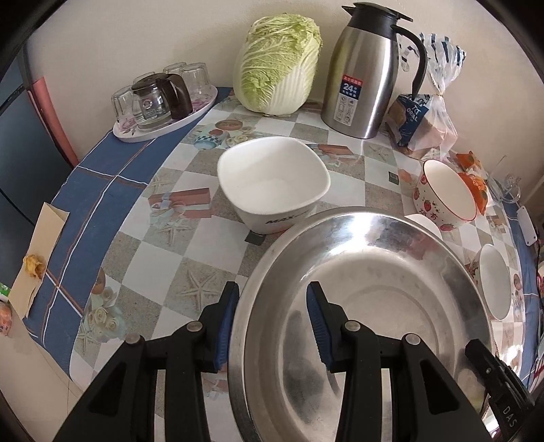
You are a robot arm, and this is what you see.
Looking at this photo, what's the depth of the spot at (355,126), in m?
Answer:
About 0.325 m
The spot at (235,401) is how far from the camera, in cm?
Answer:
About 6.9 cm
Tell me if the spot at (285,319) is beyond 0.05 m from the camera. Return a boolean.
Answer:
True
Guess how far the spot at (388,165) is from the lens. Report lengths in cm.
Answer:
About 30.6 cm
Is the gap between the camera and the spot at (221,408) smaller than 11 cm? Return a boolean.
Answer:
False
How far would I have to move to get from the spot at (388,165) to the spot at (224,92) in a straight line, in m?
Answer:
About 0.417 m
